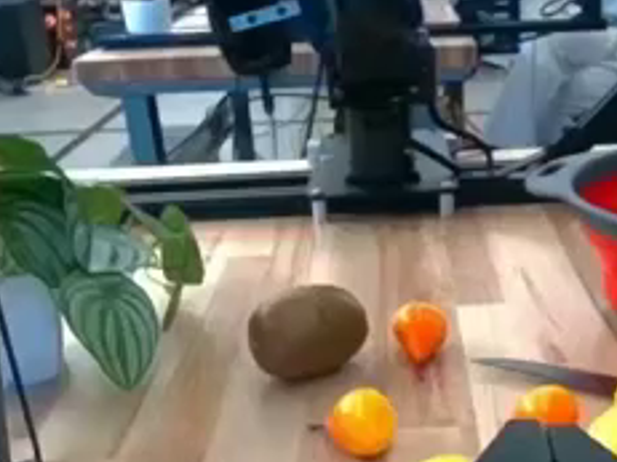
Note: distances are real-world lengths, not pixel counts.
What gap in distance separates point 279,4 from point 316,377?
25.3 centimetres

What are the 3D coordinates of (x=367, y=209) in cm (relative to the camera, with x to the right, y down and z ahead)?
(5.3, -1.8, 76.2)

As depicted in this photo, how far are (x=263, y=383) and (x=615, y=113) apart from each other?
1.407 ft

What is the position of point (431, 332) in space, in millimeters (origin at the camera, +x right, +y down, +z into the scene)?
(74, 60, 510)

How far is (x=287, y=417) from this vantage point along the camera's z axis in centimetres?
47.2

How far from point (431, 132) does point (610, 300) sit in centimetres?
28.2

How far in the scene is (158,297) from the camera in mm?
607

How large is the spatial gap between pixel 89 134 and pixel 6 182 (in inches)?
120.01

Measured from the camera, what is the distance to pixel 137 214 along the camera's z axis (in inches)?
20.15

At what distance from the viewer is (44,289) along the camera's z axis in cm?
48.2

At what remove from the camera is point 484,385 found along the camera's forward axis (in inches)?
18.98

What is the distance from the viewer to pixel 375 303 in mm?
597

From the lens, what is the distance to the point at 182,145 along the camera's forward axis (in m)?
1.966

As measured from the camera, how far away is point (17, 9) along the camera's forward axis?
163.37 inches

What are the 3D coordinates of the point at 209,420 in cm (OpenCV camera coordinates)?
(-5.2, 10.4, 48.1)

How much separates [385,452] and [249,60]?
291 mm

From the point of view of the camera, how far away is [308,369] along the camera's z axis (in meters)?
0.501
